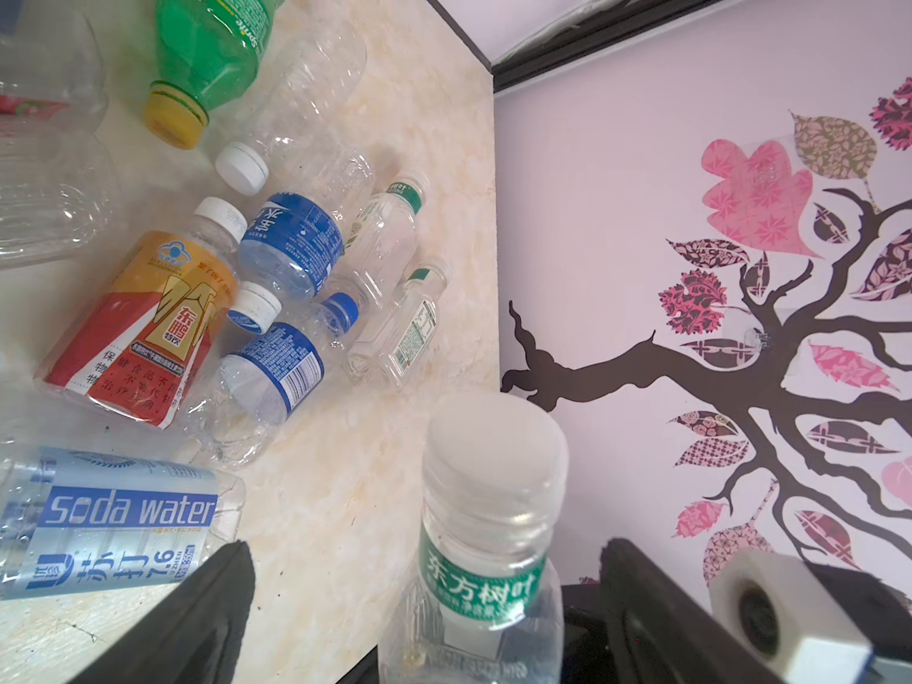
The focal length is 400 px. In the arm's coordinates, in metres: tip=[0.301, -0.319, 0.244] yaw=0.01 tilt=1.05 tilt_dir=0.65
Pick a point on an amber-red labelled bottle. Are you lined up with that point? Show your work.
Amber-red labelled bottle: at (144, 333)
Where the gripper would land if it went straight down: (125, 468)
Error right in the picture ~ 0.003 m
Error up in the picture ~ 0.063 m
Picture right, in the arm's axes = (cos(yaw), sin(yaw)) = (cos(0.01), sin(0.01)) = (1.000, 0.010)
Picture up, in the arm's axes = (-sin(yaw), cos(yaw)) = (-0.010, 1.000)
Move = error right * picture right + error up * picture up = 0.003 * (1.000, 0.010) + 0.063 * (-0.010, 1.000) = (0.002, 0.063) m
Target = tip + move = (0.301, -0.319) + (0.002, 0.063) = (0.303, -0.256) m
Length of the move = sqrt(0.002**2 + 0.063**2) = 0.063 m
Lined up (within 0.02 m)? 0.063 >= 0.02, so no
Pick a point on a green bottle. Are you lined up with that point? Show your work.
Green bottle: at (205, 61)
Where the gripper would land if it went straight down: (125, 468)
Error right in the picture ~ 0.029 m
Error up in the picture ~ 0.220 m
Picture right, in the arm's axes = (cos(yaw), sin(yaw)) = (cos(0.01), sin(0.01)) = (1.000, 0.010)
Picture up, in the arm's axes = (-sin(yaw), cos(yaw)) = (-0.010, 1.000)
Move = error right * picture right + error up * picture up = 0.029 * (1.000, 0.010) + 0.220 * (-0.010, 1.000) = (0.027, 0.220) m
Target = tip + move = (0.301, -0.319) + (0.027, 0.220) = (0.328, -0.099) m
Length of the move = sqrt(0.027**2 + 0.220**2) = 0.222 m
Lined up (within 0.02 m)? 0.222 >= 0.02, so no
